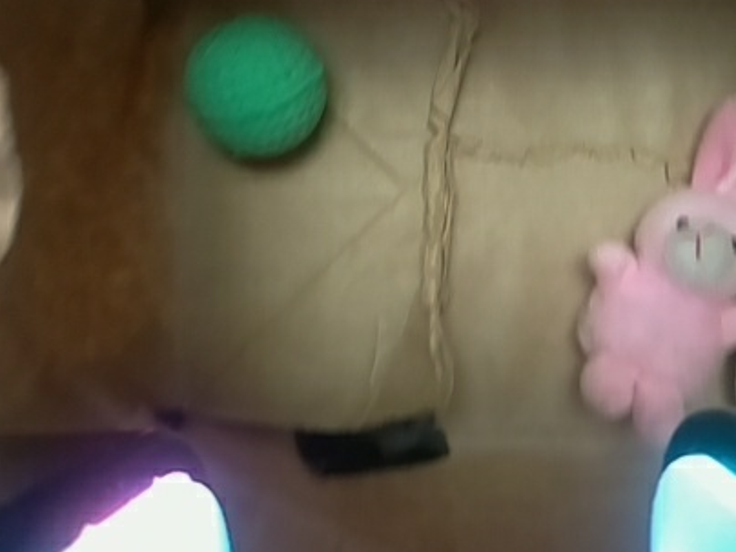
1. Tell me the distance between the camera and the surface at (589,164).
Approximately 19.5 cm
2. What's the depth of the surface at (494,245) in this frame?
Approximately 20.1 cm
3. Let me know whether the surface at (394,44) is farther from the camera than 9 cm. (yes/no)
Yes
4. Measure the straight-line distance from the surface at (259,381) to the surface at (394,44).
Approximately 12.4 cm
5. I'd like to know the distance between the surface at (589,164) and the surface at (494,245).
Approximately 4.1 cm
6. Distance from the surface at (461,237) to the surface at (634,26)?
Approximately 9.2 cm
